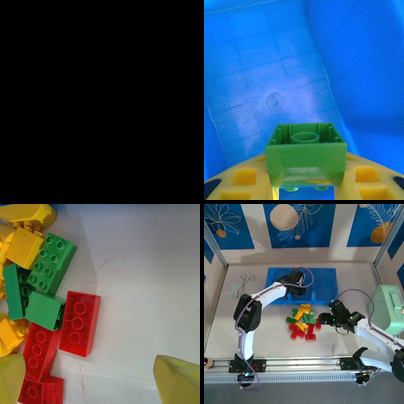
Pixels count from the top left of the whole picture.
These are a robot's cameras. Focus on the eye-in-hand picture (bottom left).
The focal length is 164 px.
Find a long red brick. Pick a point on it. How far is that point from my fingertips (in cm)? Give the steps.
Where the fingertips would meet: pixel (89, 362), depth ~ 9.4 cm
Long red brick: pixel (79, 322), depth ~ 17.1 cm
Forward = object depth - fingertip depth = 17.1 - 9.4 = 7.7 cm
Right of the fingertips ~ -1.0 cm
Down from the fingertips ~ -1.4 cm
Total distance = sqrt(forward**2 + right**2 + down**2) = sqrt(7.7**2 + (-1.0)**2 + (-1.4)**2) = 7.9 cm
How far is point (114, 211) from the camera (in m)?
0.177
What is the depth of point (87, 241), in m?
0.188
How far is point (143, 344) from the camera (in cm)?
16.7
